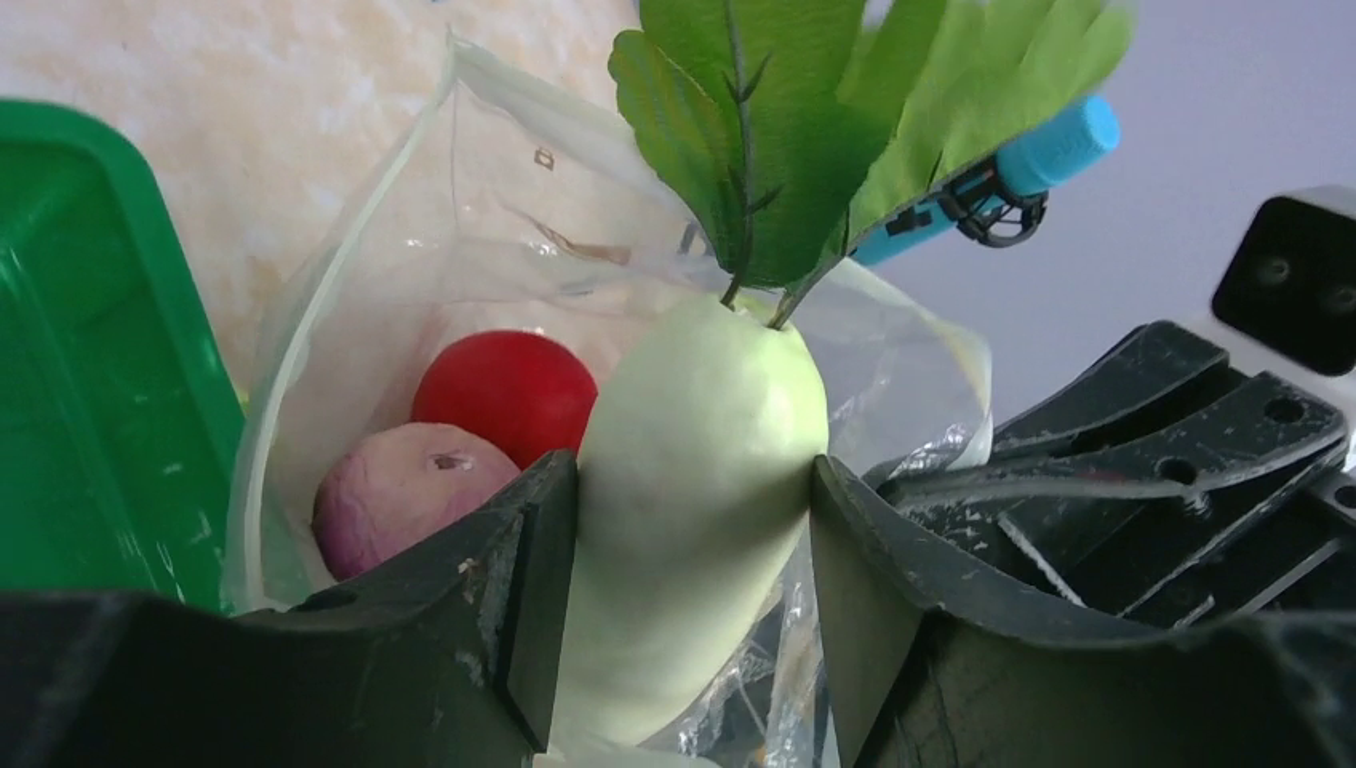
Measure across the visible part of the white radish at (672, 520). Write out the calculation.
Actual size: about 4.6 cm
Edge pixels: (579, 494), (790, 554)
Size in the image = sqrt((790 - 579)^2 + (554 - 494)^2) = 219 px
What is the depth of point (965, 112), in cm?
12.7
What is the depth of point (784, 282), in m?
0.139
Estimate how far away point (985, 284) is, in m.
0.605
